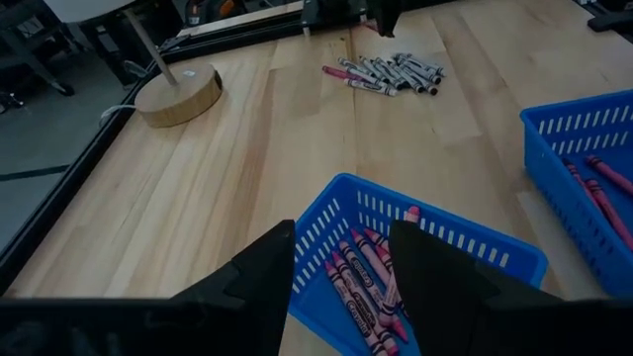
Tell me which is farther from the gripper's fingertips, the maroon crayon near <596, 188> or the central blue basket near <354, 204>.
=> the maroon crayon
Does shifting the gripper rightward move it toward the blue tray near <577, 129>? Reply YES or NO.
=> YES
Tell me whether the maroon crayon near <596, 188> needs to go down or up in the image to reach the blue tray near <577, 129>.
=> up
